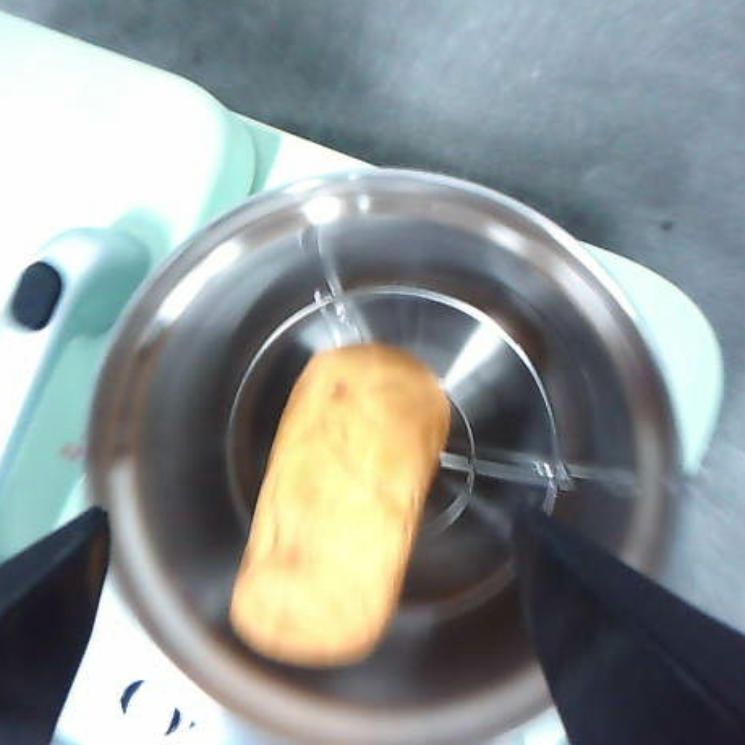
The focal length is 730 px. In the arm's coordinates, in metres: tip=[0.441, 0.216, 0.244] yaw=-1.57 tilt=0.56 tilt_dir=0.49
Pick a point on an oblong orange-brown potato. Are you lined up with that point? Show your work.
Oblong orange-brown potato: at (340, 499)
Going straight down, the gripper lands at: (387, 499)
Error right in the picture: about -0.011 m
Error up in the picture: about 0.000 m
Picture right, in the arm's axes = (cos(yaw), sin(yaw)) = (cos(-1.57), sin(-1.57)) = (0.001, -1.000)
Picture up, in the arm's axes = (-sin(yaw), cos(yaw)) = (1.000, 0.001)
Move = error right * picture right + error up * picture up = -0.011 * (0.001, -1.000) + 0.000 * (1.000, 0.001) = (0.000, 0.011) m
Goal = tip + move = (0.441, 0.216) + (0.000, 0.011) = (0.441, 0.227) m
Length of the move = sqrt(0.000^2 + 0.011^2) = 0.011 m
Lined up (within 0.02 m)? 0.011 < 0.02, so yes
